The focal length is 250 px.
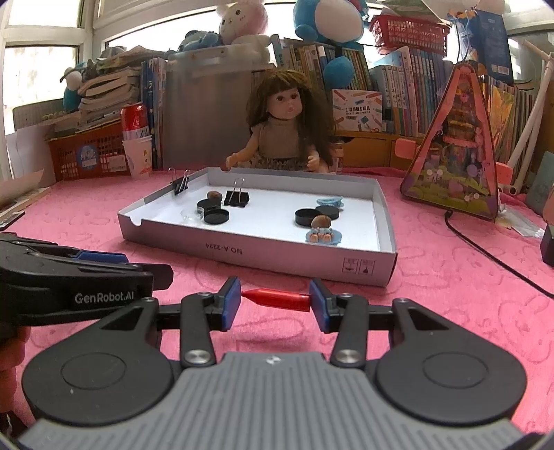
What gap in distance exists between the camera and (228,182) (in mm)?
460

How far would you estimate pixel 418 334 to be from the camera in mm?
60

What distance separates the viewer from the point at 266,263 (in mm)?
229

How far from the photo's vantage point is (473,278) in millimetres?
202

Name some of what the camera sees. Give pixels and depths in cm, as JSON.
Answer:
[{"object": "shallow white box tray", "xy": [256, 251], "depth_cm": 22.6}]

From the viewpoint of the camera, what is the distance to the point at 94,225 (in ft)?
1.050

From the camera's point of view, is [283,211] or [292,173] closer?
[283,211]

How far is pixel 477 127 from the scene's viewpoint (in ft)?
0.967

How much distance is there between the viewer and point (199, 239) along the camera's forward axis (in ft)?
0.790

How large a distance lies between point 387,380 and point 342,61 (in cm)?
61.2

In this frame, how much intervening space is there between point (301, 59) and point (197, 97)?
275 mm

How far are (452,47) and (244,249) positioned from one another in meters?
0.788

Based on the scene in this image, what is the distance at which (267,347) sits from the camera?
6.22 inches

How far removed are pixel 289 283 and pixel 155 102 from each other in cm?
57.4

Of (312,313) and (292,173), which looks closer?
(312,313)

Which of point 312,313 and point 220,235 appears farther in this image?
point 220,235

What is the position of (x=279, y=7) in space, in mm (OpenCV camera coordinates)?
(19, -647, 585)

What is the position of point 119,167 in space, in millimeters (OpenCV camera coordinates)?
(-419, -144, 604)
